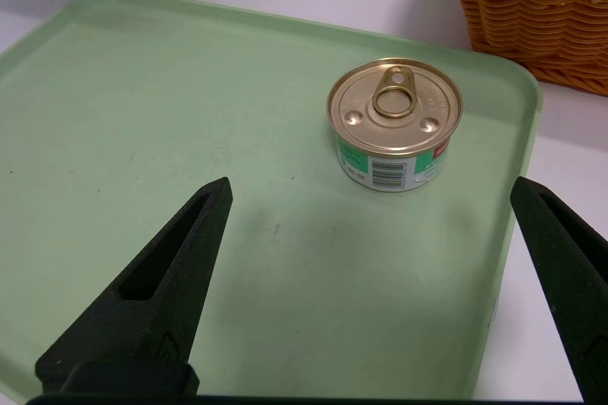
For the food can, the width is 6.4 centimetres.
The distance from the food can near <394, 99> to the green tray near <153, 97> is 17.6 centimetres.
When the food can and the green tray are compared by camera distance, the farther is the green tray.
